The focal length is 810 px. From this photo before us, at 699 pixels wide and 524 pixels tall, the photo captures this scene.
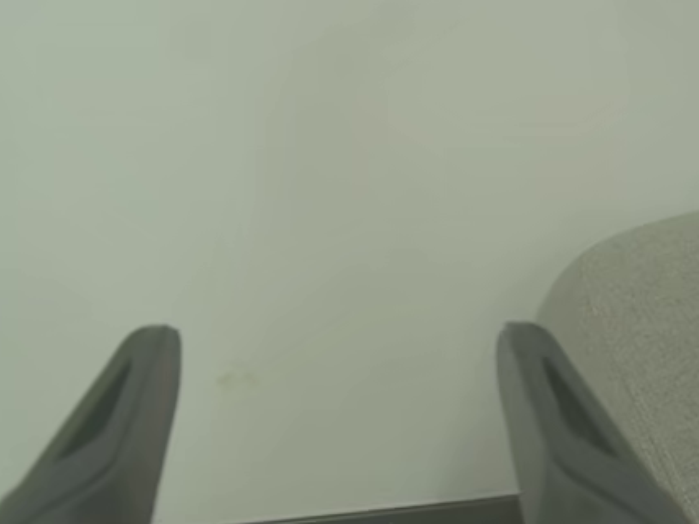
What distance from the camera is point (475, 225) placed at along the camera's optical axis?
0.584 m

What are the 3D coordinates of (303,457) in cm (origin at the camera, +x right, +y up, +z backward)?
(-4.0, -17.2, -68.8)

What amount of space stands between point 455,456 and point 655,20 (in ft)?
1.229

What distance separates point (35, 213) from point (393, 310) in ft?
0.921

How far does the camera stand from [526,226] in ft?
1.908

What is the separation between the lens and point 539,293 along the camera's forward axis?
604 millimetres

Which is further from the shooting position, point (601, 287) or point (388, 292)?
point (388, 292)

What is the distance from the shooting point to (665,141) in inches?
21.55

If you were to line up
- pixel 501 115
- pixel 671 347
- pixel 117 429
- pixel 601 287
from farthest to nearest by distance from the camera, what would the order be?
1. pixel 501 115
2. pixel 601 287
3. pixel 671 347
4. pixel 117 429

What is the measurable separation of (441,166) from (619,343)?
8.26 inches

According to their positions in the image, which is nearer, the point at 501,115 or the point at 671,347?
the point at 671,347

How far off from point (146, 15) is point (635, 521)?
527 millimetres

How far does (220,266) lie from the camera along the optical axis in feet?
2.019

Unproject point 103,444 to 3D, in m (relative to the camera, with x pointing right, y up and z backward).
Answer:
(-0.027, -0.020, -0.087)

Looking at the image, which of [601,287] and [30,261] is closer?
[601,287]

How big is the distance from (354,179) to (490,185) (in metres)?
0.097

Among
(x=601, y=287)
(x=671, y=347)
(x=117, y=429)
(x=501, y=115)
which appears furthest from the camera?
(x=501, y=115)

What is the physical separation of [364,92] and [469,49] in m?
0.075

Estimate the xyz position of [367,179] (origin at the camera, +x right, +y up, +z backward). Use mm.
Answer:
(13, 58, -576)

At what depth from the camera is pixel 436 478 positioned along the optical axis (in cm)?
68.7

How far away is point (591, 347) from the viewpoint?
0.422 meters

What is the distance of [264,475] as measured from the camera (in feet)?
2.293

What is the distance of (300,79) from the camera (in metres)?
0.550
